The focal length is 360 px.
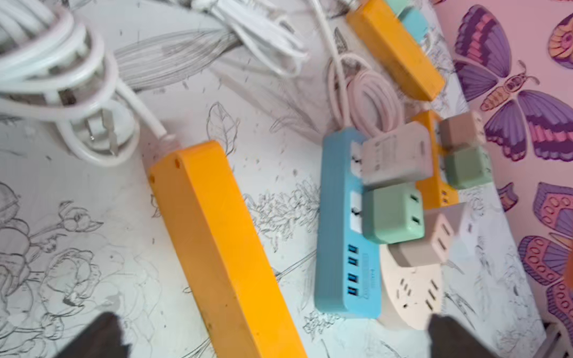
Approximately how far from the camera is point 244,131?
0.293 meters

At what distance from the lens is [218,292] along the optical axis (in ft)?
0.708

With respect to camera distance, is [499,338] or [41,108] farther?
[499,338]

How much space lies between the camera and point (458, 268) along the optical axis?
0.484 meters

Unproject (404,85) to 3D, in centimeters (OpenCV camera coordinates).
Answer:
(15.8, -12.0, 47.8)

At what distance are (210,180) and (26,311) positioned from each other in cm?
10.5

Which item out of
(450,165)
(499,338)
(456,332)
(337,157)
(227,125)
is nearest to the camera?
(456,332)

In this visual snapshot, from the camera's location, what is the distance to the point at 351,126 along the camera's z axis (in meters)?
0.346

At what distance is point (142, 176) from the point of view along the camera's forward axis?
0.754 feet

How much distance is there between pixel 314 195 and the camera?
1.091 ft

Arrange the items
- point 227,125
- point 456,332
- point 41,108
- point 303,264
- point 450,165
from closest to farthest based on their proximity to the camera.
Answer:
point 456,332, point 41,108, point 227,125, point 303,264, point 450,165

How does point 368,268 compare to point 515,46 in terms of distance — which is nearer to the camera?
point 368,268

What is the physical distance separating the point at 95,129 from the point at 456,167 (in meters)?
0.400

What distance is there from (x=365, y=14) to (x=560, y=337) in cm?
60.5

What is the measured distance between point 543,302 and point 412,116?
0.414 meters

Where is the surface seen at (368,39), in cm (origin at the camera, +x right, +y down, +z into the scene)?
(10.3, -16.6, 43.8)

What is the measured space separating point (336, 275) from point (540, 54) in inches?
22.88

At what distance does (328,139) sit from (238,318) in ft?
0.628

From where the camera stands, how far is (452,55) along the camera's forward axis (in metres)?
0.715

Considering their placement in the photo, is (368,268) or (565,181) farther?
(565,181)

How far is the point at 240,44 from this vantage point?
307 mm

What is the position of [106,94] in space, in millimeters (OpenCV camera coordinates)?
(-105, -46, 202)

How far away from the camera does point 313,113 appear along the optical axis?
0.357 metres
